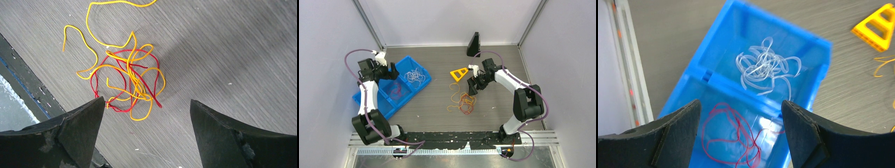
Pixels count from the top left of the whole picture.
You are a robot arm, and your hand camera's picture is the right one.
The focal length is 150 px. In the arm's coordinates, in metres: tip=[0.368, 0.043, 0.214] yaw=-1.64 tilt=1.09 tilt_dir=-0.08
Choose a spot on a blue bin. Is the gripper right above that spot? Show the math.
Blue bin: at (713, 42)
Spot straight below the gripper: (742, 111)
Gap right in the picture: about -0.052 m
Gap up in the picture: about 0.120 m
Picture right, in the arm's axes = (cos(yaw), sin(yaw)) = (cos(-1.64), sin(-1.64)) = (-0.069, -0.998)
Picture up, in the arm's axes = (-sin(yaw), cos(yaw)) = (0.998, -0.069)
Move = gap right * picture right + gap up * picture up = -0.052 * (-0.069, -0.998) + 0.120 * (0.998, -0.069) = (0.123, 0.044) m
Target = tip + move = (0.368, 0.043) + (0.123, 0.044) = (0.491, 0.087) m
Length of the move = sqrt(0.123^2 + 0.044^2) = 0.131 m
Lined up (within 0.02 m)? 0.131 >= 0.02, so no
